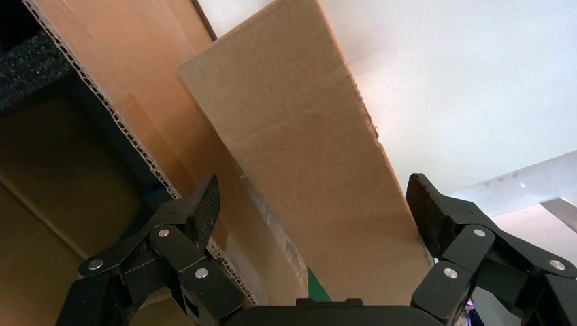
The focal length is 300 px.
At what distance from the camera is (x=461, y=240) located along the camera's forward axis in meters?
0.099

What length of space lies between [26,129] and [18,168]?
0.171 ft

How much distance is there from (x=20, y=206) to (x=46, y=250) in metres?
0.063

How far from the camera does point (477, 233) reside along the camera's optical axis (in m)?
0.104

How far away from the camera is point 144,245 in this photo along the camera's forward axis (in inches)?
4.19

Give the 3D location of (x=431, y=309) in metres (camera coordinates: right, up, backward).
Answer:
(0.036, -0.036, -0.073)

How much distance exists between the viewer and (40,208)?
379 mm

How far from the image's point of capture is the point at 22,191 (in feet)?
1.200

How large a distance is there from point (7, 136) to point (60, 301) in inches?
8.49

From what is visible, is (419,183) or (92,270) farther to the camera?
(419,183)

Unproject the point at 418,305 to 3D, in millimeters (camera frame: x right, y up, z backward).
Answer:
(33, -35, -75)

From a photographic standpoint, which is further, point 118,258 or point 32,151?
point 32,151

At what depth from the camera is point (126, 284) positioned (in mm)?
96

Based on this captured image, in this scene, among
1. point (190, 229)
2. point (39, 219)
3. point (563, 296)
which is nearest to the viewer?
point (563, 296)

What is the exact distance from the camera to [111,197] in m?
0.471

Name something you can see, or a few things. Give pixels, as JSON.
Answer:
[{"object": "small box", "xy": [306, 170]}]

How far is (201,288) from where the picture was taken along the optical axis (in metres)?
0.081

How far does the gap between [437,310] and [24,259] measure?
1.493 ft
